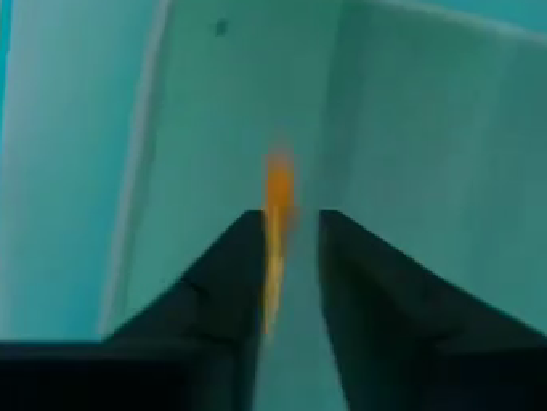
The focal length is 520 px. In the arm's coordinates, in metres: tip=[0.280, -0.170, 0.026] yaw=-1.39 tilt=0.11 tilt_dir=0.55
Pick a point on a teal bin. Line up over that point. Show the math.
Teal bin: at (451, 89)
Going straight down, the gripper lands at: (288, 172)
Error right in the image ≈ 0.044 m
Error up in the image ≈ 0.024 m
Image right, in the arm's axes = (cos(yaw), sin(yaw)) = (cos(-1.39), sin(-1.39)) = (0.180, -0.984)
Image up, in the arm's axes = (-sin(yaw), cos(yaw)) = (0.984, 0.180)
Move = error right × image right + error up × image up = 0.044 × (0.180, -0.984) + 0.024 × (0.984, 0.180) = (0.032, -0.039) m
Goal = tip + move = (0.280, -0.170) + (0.032, -0.039) = (0.312, -0.209) m
Distance to move = √(0.032² + (-0.039)²) = 0.050 m
Lined up already (within 0.02 m)? 0.050 ≥ 0.02, so no
